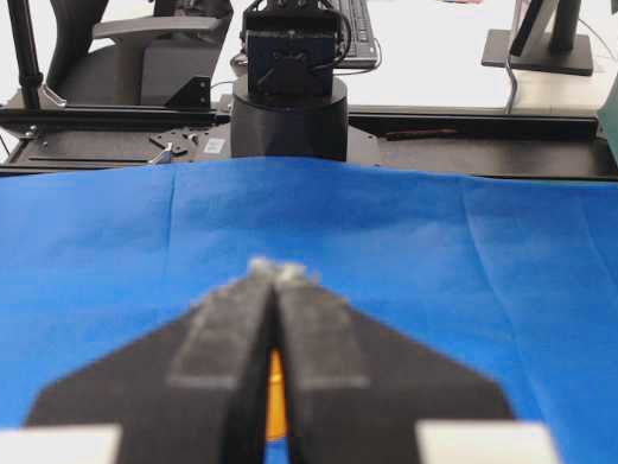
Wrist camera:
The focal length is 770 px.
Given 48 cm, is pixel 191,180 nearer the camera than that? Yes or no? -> no
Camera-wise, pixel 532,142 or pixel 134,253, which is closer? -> The nearer one is pixel 134,253.
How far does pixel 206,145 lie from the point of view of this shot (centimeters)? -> 93.1 cm, roughly.
